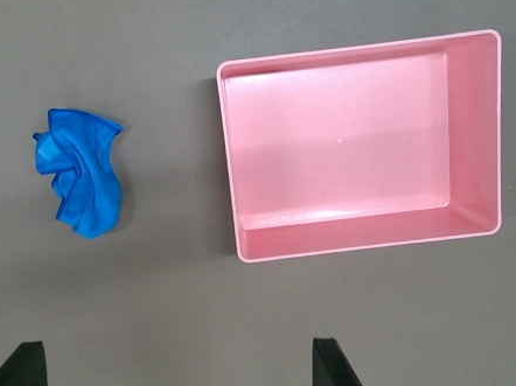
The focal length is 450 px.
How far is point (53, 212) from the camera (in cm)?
64.6
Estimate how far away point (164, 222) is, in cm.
64.6
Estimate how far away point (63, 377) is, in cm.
69.3
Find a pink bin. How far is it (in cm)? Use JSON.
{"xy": [363, 146], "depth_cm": 61.9}
